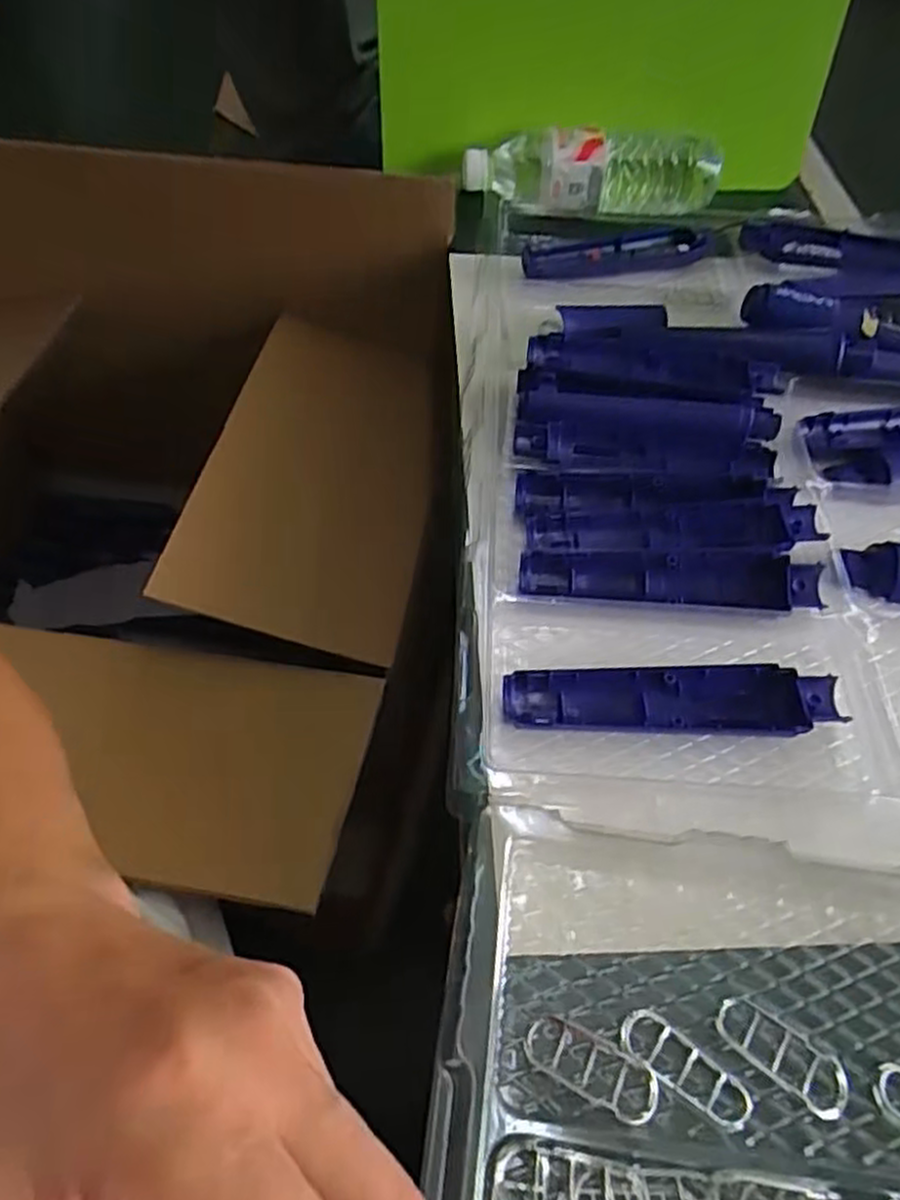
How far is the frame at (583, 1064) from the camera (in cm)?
29.9
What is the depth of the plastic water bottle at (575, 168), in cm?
70.9
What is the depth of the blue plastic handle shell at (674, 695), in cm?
39.3
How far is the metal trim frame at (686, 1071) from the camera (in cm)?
30.0
